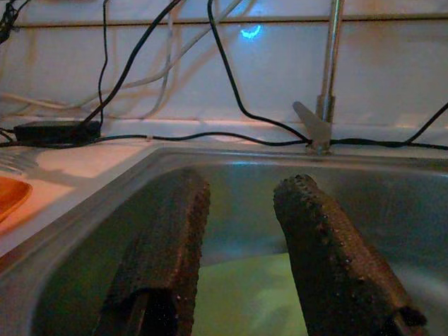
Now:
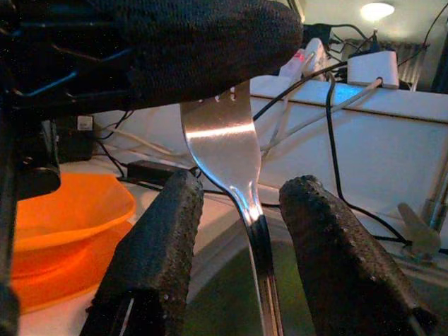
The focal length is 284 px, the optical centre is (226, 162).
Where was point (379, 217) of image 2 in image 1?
[285, 124]
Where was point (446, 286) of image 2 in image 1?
[340, 166]
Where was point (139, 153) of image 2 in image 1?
[29, 116]
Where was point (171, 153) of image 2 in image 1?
[64, 106]
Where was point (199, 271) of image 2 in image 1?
[101, 204]
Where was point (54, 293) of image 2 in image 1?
out of view
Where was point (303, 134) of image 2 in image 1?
[198, 56]
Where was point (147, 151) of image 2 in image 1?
[37, 112]
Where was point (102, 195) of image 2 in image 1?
out of view
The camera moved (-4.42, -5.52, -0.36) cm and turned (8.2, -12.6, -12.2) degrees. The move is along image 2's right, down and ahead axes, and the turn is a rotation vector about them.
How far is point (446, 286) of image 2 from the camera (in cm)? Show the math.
Same point in image 1: (340, 166)
Lens distortion: small
Without the rotation = (340, 166) rotated by (-8.2, 12.6, 12.2) degrees = (415, 245)
Parallax in y = 245 − 286 = -41 px
Pixels from centre = 245 − 162 = 83 px
Depth = (focal length × move down − pixels from centre × move ahead) ÷ parallax = (284 × (-5.52) − 83 × (-0.36)) ÷ (-41) = (-1567.68 − (-29.88)) ÷ (-41) = -1537.8 ÷ (-41) = 37.5 cm
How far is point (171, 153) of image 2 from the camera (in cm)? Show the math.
Same point in image 1: (64, 106)
Lens distortion: small
Without the rotation = (64, 106) rotated by (-8.2, 12.6, 12.2) degrees = (150, 127)
Parallax in y = 127 − 153 = -26 px
Pixels from centre = 127 − 162 = -35 px
Depth = (focal length × move down − pixels from centre × move ahead) ÷ parallax = (284 × (-5.52) − (-35) × (-0.36)) ÷ (-26) = (-1567.68 − 12.6) ÷ (-26) = -1580.28 ÷ (-26) = 60.8 cm
